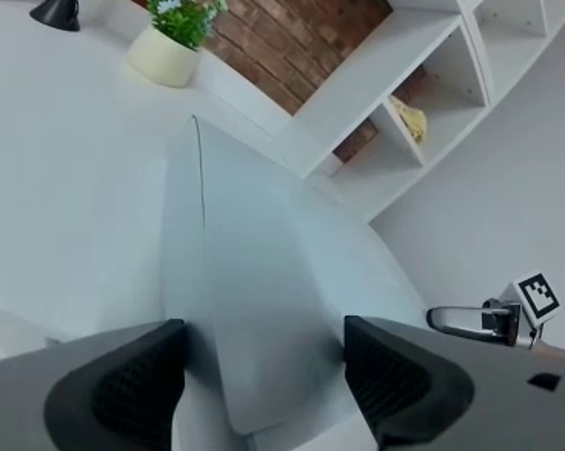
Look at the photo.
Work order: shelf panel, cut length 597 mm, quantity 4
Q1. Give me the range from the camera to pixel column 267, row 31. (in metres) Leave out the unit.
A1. 0.499

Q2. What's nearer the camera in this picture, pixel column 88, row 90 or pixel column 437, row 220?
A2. pixel column 88, row 90

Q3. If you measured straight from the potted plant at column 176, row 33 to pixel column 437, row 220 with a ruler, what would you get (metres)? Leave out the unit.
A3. 0.981

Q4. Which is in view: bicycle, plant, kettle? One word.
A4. Plant

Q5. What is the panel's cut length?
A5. The panel's cut length is 597 mm.

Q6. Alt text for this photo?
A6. A gripper holds a smooth pale object over a white surface, with a potted plant and white shelves behind.

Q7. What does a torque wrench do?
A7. It tightens a bolt or nut to a set torque.

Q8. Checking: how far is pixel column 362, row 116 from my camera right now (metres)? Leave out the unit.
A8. 0.427

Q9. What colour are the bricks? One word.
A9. Brown

